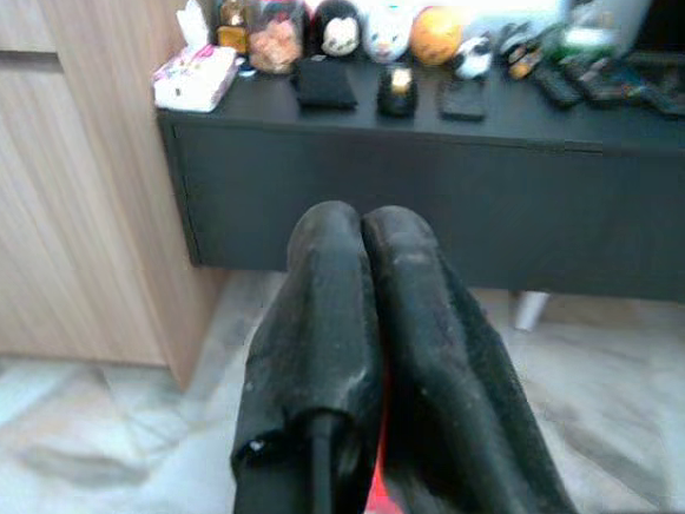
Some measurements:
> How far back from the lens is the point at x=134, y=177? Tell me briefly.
Somewhere near 73 cm.
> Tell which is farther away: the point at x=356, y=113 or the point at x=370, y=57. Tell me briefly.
Looks like the point at x=370, y=57.
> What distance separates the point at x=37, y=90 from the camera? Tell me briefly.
Around 58 cm.
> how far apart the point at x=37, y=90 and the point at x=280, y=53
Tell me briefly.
Approximately 45 cm.
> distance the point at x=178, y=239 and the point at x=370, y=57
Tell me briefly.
About 55 cm apart.
